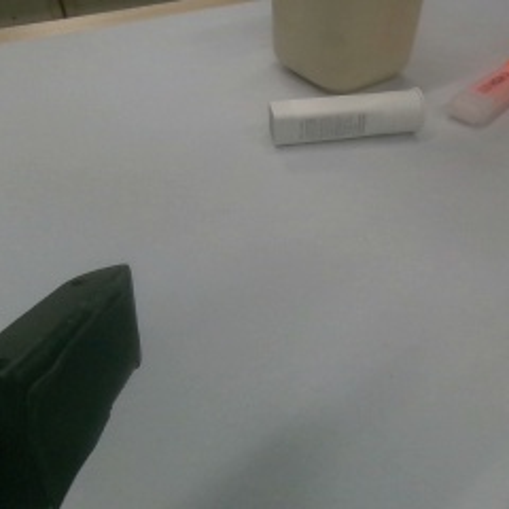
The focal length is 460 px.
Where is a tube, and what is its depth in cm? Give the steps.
Position in the image: (346, 115)
Endpoints: (269, 124), (423, 110)
Apparent size = sqrt((423 - 269)**2 + (124 - 110)**2) = 155 px
True size ~ 8.9 cm
Distance = focal length * true size / apparent size = 460 * 8.9 / 155 = 26.4 cm
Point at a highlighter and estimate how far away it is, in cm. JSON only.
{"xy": [499, 88], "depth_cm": 30.1}
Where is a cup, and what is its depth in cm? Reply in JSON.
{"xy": [346, 41], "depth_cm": 28.0}
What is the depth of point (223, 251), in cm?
20.3
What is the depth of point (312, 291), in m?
0.19
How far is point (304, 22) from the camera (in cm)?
28.8
